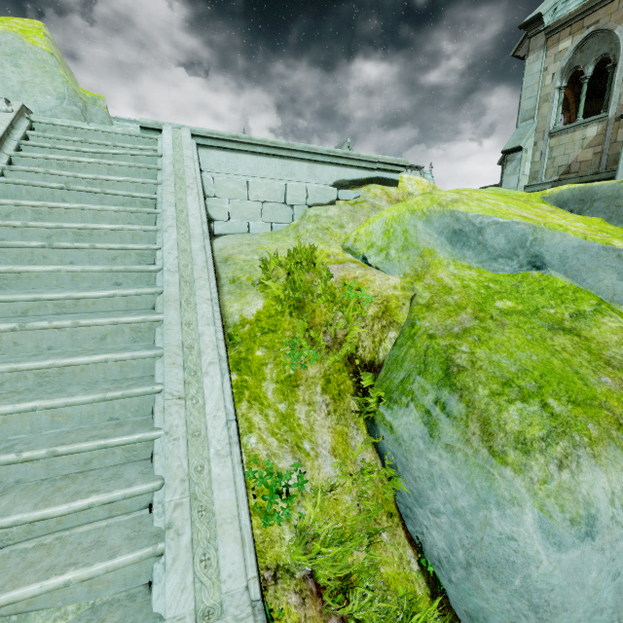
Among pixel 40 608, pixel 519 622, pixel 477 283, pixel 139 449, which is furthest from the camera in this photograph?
pixel 477 283

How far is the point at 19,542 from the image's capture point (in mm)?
2102

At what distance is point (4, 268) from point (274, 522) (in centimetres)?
369

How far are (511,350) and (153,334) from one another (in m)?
4.11

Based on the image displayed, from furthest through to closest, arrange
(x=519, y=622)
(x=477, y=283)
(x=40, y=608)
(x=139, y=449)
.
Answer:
(x=477, y=283) > (x=519, y=622) > (x=139, y=449) > (x=40, y=608)

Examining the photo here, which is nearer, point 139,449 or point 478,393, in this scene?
point 139,449

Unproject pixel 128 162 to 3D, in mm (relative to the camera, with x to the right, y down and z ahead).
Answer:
(-3085, -2526, 5266)

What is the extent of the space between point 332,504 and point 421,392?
1544 mm

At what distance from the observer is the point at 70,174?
14.7ft

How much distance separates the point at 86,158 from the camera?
4.75m

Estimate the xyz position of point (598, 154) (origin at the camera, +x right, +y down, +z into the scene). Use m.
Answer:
(10.35, -5.67, 11.24)

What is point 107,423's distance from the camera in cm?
269

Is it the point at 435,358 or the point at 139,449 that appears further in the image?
the point at 435,358

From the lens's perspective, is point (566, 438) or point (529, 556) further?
point (566, 438)

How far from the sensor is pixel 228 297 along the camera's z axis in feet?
15.1

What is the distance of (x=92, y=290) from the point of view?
3348 millimetres

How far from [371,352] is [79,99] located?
14.2 m

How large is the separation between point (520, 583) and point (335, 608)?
1663 mm

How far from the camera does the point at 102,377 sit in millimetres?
2912

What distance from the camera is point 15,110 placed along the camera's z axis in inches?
193

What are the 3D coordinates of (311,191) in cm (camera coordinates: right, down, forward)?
(1, -268, 696)

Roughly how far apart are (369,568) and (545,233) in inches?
205

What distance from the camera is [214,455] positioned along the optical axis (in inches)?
97.5
